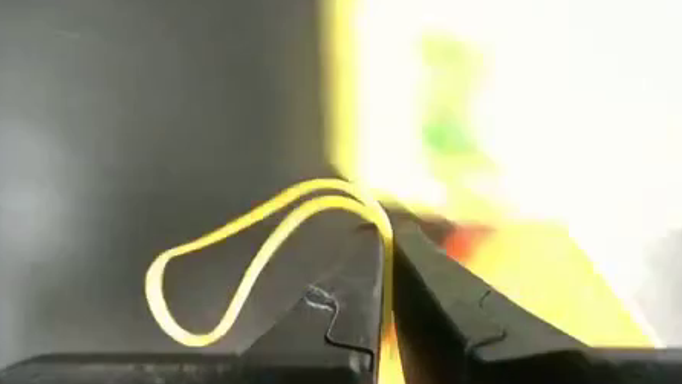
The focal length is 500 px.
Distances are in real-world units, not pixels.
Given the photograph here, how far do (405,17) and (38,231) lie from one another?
0.195m

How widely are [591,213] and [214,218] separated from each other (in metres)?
0.216

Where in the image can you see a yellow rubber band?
(227, 276)

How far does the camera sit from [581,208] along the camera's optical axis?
11.42 inches

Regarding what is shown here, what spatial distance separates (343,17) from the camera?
0.245 m

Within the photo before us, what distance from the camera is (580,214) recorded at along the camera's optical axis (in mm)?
289

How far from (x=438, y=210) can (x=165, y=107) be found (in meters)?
0.140

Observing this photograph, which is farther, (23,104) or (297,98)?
(297,98)

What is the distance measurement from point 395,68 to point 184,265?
0.455ft

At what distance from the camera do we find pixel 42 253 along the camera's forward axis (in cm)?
19.5

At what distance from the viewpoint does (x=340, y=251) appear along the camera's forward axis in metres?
0.238

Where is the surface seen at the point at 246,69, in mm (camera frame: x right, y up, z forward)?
(-43, 56, 226)

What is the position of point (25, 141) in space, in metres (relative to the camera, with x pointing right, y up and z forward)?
(-0.123, 0.020, 0.194)

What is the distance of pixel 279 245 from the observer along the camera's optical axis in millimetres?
228

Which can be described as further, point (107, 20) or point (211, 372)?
point (107, 20)

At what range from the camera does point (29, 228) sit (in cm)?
19.3

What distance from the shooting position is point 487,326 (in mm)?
65

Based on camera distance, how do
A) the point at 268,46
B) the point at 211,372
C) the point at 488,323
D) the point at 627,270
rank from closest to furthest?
the point at 211,372, the point at 488,323, the point at 268,46, the point at 627,270
